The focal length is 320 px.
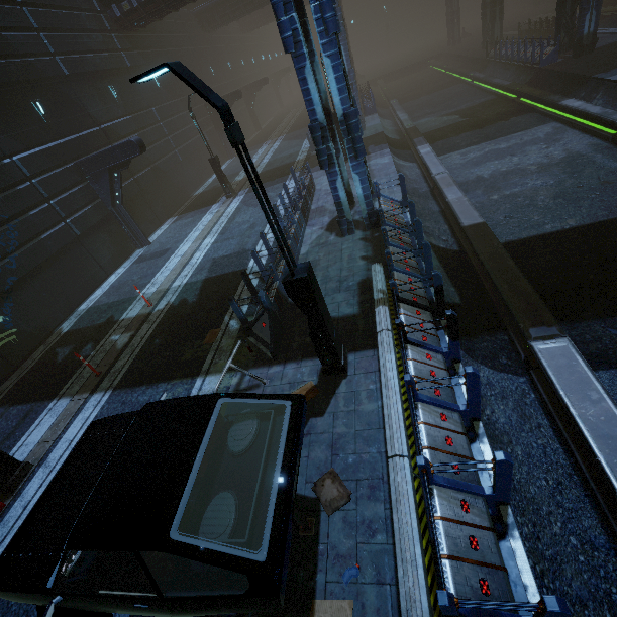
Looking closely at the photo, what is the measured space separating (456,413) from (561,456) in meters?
2.05

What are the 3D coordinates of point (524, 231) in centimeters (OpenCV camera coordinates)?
(679, -242, 1005)

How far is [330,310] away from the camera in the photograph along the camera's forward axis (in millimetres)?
8500

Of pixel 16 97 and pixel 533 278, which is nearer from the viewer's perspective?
pixel 533 278

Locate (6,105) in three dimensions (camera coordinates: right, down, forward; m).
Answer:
(-12.51, -8.42, 13.55)

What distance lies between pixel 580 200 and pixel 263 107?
1858 inches

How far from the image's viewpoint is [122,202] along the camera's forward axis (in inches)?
676

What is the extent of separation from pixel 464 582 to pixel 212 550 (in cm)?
257

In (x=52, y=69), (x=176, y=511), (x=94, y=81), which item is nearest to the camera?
(x=176, y=511)

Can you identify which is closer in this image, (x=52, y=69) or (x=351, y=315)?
(x=351, y=315)

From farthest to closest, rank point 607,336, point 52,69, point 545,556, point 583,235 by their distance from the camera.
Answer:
point 52,69 → point 583,235 → point 607,336 → point 545,556

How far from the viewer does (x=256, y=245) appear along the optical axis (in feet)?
43.9

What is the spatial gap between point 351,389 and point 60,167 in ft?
57.1

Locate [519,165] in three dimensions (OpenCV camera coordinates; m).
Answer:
(8.92, -6.06, 13.51)

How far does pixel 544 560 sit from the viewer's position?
4011mm

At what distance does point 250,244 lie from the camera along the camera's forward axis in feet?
44.9

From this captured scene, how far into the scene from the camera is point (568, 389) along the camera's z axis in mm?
5355

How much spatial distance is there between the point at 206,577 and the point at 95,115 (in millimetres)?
22445

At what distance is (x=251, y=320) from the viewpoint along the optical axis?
8664 mm

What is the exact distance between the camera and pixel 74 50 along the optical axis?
17.1 m

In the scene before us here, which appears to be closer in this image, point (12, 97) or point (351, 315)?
point (351, 315)

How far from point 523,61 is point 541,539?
1145 inches

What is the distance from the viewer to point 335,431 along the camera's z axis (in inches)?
228
